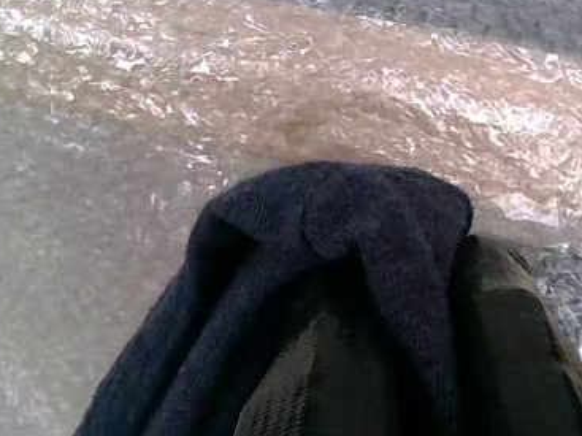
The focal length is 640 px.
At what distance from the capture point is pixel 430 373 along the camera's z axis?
6.4cm

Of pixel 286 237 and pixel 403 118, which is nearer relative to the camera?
pixel 286 237

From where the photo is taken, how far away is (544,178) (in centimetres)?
22.2

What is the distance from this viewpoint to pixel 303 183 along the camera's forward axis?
8.6 centimetres

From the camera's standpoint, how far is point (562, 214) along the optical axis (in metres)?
0.225

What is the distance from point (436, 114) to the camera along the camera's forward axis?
0.738 ft

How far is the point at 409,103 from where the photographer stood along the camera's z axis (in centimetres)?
22.6

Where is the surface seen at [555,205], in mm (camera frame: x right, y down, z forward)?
(95, -5, 224)

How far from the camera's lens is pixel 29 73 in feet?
0.836

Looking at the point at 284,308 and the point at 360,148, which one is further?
the point at 360,148

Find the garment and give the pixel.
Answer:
(310,316)

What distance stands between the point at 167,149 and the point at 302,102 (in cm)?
5.5

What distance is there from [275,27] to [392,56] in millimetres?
43

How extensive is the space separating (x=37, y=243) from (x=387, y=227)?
0.777 feet

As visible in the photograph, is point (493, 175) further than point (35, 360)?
No

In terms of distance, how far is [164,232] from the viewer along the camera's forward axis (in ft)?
0.851

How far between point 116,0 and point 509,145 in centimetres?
15.2

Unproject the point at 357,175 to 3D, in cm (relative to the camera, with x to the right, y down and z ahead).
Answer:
(0.8, -0.5, 8.0)
